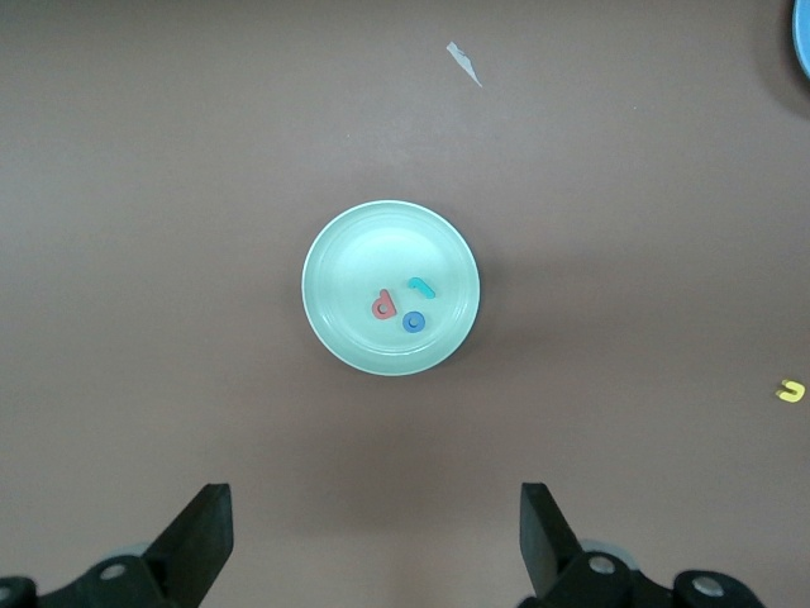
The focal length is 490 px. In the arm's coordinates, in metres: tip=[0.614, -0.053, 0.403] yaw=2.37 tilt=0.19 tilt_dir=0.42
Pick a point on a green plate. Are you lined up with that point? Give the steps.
Green plate: at (332, 272)
Where the gripper would land: (424, 271)
Offset right in the image ~ -0.105 m
Offset up in the image ~ 0.000 m
Image right, in the arm's axes = (cos(yaw), sin(yaw)) = (cos(2.37), sin(2.37)) = (-0.717, 0.697)
Image up, in the arm's axes = (-sin(yaw), cos(yaw)) = (-0.697, -0.717)
Move = offset right * image right + offset up * image up = -0.105 * (-0.717, 0.697) + 0.000 * (-0.697, -0.717) = (0.075, -0.073) m
Goal = tip + move = (0.614, -0.053) + (0.075, -0.073) = (0.689, -0.126) m
Distance to move = sqrt(0.075**2 + (-0.073)**2) = 0.105 m
Lined up (within 0.02 m)? 0.105 >= 0.02, so no
